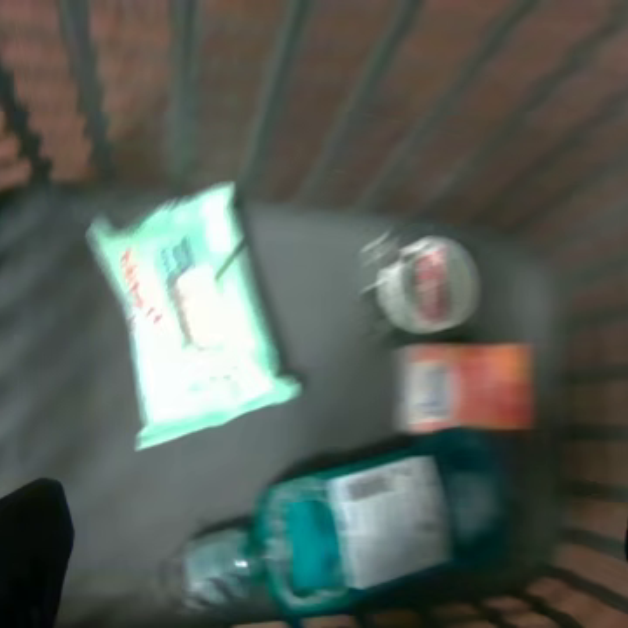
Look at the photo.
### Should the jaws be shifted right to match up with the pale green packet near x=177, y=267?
no

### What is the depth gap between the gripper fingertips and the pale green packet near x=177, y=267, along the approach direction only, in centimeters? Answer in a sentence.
Depth-wise, along the approach, the pale green packet near x=177, y=267 lies in front of the fingers by 23.5 cm.

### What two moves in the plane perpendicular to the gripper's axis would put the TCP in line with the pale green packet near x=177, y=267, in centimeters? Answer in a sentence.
It's 10.1 cm to the left and 4.7 cm down in the gripper's frame.

